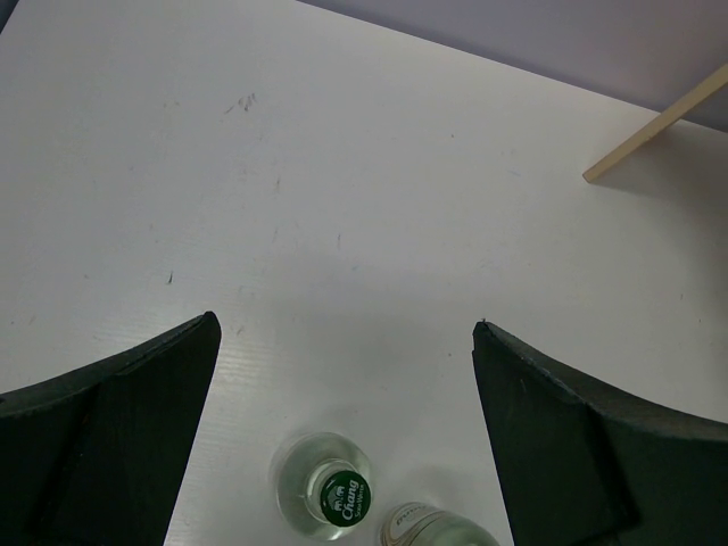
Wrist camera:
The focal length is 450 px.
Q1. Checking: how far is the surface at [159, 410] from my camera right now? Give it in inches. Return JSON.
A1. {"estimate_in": 4.3}

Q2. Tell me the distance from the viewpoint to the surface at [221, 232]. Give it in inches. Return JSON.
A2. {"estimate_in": 17.0}

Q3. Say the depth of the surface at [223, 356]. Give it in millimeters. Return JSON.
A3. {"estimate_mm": 396}

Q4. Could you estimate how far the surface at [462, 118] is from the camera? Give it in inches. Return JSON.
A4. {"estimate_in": 21.9}

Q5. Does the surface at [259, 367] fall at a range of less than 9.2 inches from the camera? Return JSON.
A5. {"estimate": false}

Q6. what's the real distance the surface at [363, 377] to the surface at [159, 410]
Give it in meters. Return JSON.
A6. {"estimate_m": 0.322}

